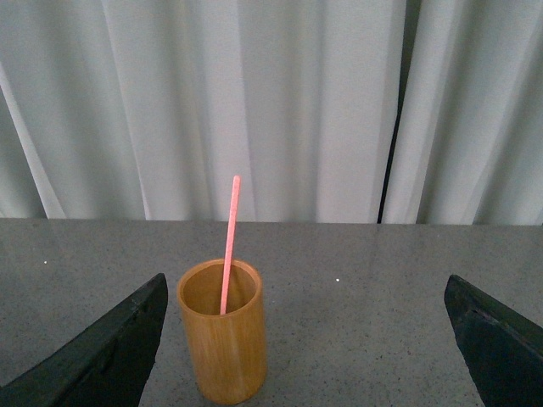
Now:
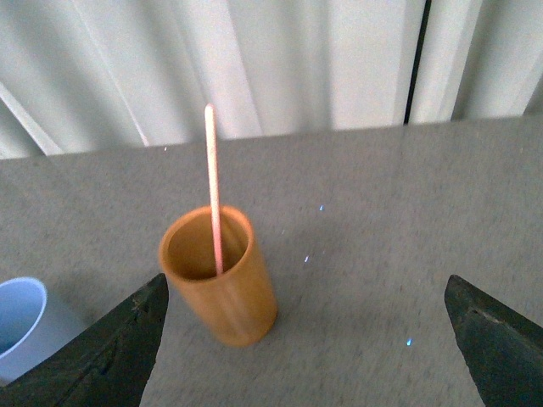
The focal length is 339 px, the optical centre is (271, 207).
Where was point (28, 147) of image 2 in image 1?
[32, 209]
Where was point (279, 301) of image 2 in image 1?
[269, 363]
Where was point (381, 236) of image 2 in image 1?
[361, 311]
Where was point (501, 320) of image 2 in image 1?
on the gripper
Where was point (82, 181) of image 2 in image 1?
[81, 244]
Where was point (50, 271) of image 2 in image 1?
[36, 322]
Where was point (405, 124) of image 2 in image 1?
[379, 223]
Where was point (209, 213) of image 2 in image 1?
[221, 263]
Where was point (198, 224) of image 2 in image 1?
[209, 273]
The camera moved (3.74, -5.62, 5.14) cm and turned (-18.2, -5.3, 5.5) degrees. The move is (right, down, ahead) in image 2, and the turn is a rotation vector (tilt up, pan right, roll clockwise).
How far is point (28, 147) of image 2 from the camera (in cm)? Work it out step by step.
Match in image 1: (32, 209)
Lens distortion: small
With the camera's turn undone = (32, 209) rotated by (18.2, 5.3, -5.5) degrees = (65, 123)
Disparity in x = 65 − 28 = 37 px
Pixels from centre = 65 − 271 = -206 px
Depth = (focal length × move right − pixels from centre × move ahead) ÷ disparity = (339 × 3.74 − (-206) × 5.14) ÷ 37 = (1267.86 − (-1058.84)) ÷ 37 = 2326.7 ÷ 37 = 62.9 cm
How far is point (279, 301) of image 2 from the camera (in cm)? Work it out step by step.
Match in image 1: (269, 363)
Lens distortion: small
With the camera's turn undone = (269, 363) rotated by (18.2, 5.3, -5.5) degrees = (308, 244)
Disparity in y = 244 − 301 = -57 px
Pixels from centre = 244 − 207 = 37 px
Depth = (focal length × move down − pixels from centre × move ahead) ÷ disparity = (339 × (-5.62) − 37 × 5.14) ÷ (-57) = (-1905.18 − 190.18) ÷ (-57) = -2095.36 ÷ (-57) = 36.8 cm
